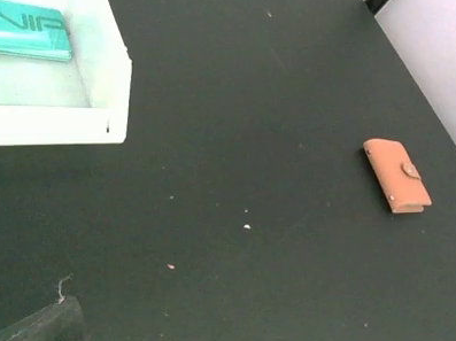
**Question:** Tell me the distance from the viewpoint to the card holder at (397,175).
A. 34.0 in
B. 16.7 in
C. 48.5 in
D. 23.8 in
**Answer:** D. 23.8 in

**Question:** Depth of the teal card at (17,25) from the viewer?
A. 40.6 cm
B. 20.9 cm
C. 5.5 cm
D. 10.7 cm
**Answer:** A. 40.6 cm

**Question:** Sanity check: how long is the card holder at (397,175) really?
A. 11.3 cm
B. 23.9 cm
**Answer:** A. 11.3 cm

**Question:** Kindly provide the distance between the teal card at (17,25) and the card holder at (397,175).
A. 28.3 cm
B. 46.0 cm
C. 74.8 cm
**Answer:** B. 46.0 cm

